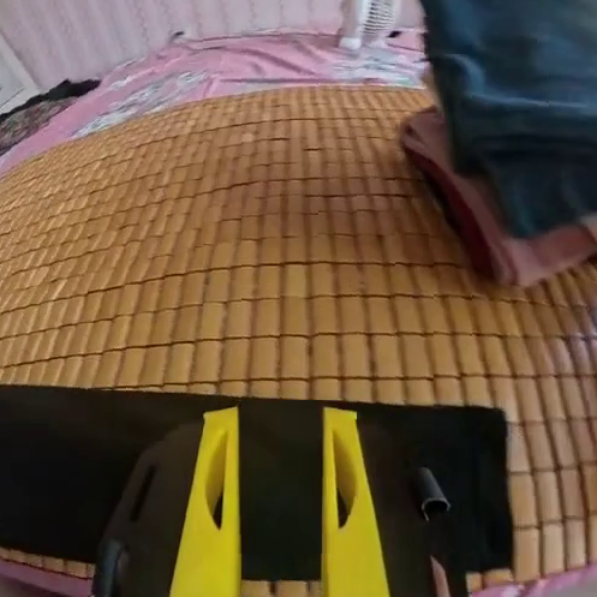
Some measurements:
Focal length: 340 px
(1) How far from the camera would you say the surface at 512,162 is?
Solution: about 21.0 cm
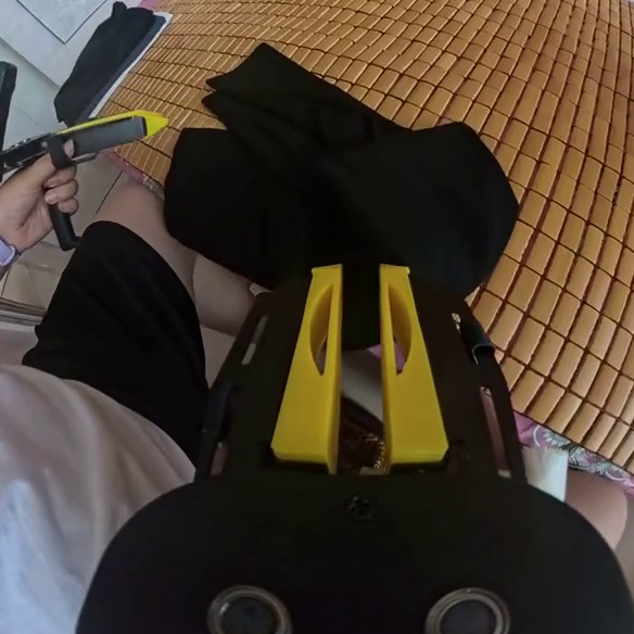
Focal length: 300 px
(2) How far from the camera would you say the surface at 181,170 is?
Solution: about 34.1 cm
